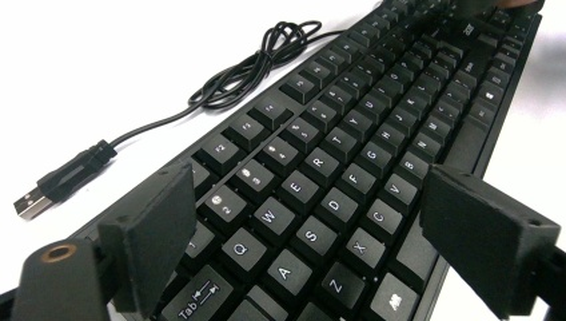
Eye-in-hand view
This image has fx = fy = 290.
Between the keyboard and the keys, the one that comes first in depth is the keys.
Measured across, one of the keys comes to 0.6 inches.
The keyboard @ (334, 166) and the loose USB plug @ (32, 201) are 5.5 inches apart.
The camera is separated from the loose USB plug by 5.0 inches.
